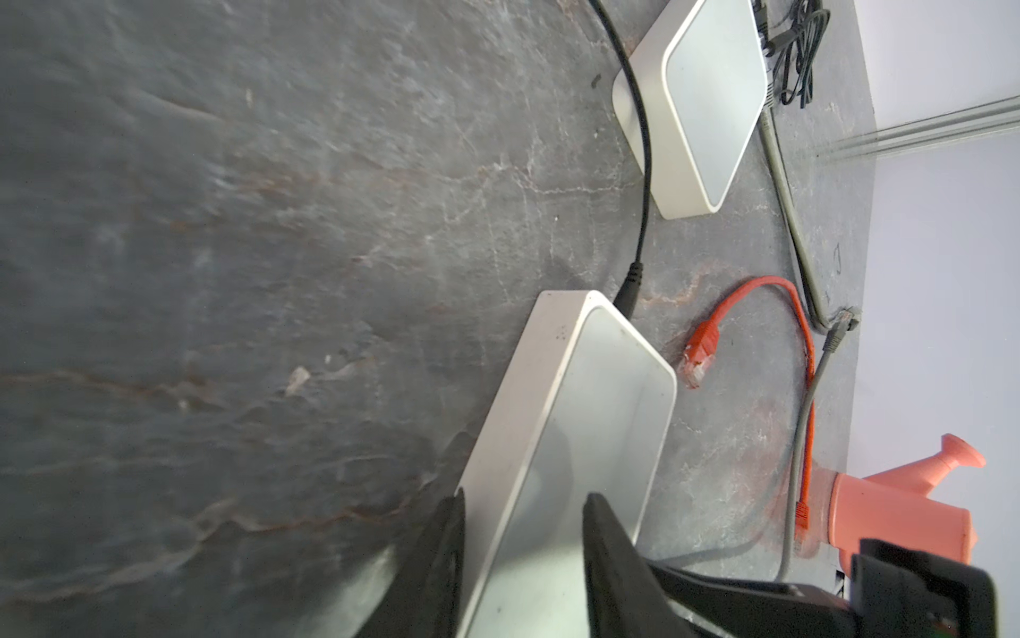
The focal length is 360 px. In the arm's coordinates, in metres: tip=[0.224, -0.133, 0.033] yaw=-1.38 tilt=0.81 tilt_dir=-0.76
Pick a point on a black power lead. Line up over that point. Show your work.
Black power lead: at (629, 293)
Spot straight below the gripper: (513, 521)
Offset right in the picture ≈ 0.072 m
Offset up in the picture ≈ 0.056 m
Picture right, in the arm's axes = (cos(yaw), sin(yaw)) = (cos(-1.38), sin(-1.38)) = (0.190, -0.982)
Picture up, in the arm's axes = (-sin(yaw), cos(yaw)) = (0.982, 0.190)
Move = offset right × picture right + offset up × picture up = 0.072 × (0.190, -0.982) + 0.056 × (0.982, 0.190) = (0.069, -0.060) m
Target = tip + move = (0.224, -0.133) + (0.069, -0.060) = (0.293, -0.193) m
Length of the move = √(0.069² + (-0.060)²) = 0.091 m
Already lined up (within 0.02 m)? 0.091 ≥ 0.02, so no
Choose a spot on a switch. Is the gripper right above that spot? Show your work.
Switch: at (580, 415)
Spot straight below the gripper: (513, 521)
Offset right in the picture ≈ 0.023 m
Offset up in the picture ≈ 0.022 m
Picture right, in the arm's axes = (cos(yaw), sin(yaw)) = (cos(-1.38), sin(-1.38)) = (0.190, -0.982)
Picture up, in the arm's axes = (-sin(yaw), cos(yaw)) = (0.982, 0.190)
Move = offset right × picture right + offset up × picture up = 0.023 × (0.190, -0.982) + 0.022 × (0.982, 0.190) = (0.026, -0.018) m
Target = tip + move = (0.224, -0.133) + (0.026, -0.018) = (0.250, -0.151) m
Length of the move = √(0.026² + (-0.018)²) = 0.032 m
Lined up (within 0.02 m)? 0.032 ≥ 0.02, so no
